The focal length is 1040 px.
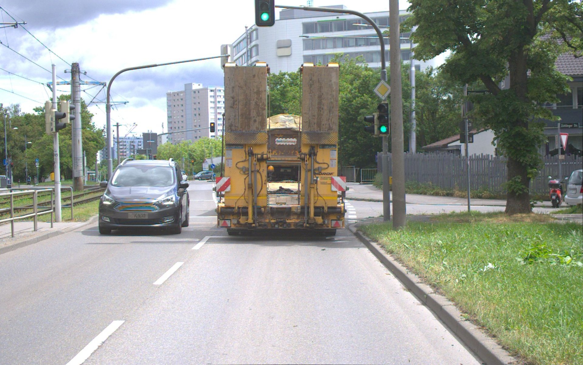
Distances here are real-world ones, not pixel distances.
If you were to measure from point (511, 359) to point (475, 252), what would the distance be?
7393 millimetres

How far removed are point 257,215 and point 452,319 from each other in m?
10.2

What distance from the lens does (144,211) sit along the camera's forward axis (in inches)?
892

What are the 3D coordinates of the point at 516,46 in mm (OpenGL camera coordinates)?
(5576, 3242, -25624)

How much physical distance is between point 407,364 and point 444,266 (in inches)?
219

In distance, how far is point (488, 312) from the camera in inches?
373

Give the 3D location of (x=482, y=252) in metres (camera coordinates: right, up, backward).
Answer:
(2.77, -1.06, -14.95)

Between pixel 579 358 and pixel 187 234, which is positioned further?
pixel 187 234

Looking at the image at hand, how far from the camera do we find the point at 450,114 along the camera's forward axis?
74160 millimetres

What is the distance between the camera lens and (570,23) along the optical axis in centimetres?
2535

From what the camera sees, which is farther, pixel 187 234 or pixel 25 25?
pixel 25 25

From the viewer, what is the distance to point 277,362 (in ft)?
27.2

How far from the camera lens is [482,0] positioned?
77.6 feet

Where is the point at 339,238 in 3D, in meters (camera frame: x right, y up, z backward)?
(1.04, -1.23, -21.83)

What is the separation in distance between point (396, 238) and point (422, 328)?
8947 mm

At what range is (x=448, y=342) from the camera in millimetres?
9245

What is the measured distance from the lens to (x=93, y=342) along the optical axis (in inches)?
355

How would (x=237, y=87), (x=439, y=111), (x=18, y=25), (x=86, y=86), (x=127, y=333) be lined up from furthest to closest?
(x=439, y=111) > (x=86, y=86) > (x=18, y=25) > (x=237, y=87) > (x=127, y=333)

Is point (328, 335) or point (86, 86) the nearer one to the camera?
point (328, 335)

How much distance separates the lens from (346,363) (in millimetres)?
8224

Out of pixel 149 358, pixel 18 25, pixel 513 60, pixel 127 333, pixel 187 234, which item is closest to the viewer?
pixel 149 358

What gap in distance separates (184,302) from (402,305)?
2429 millimetres

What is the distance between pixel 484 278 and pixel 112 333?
4.22 meters
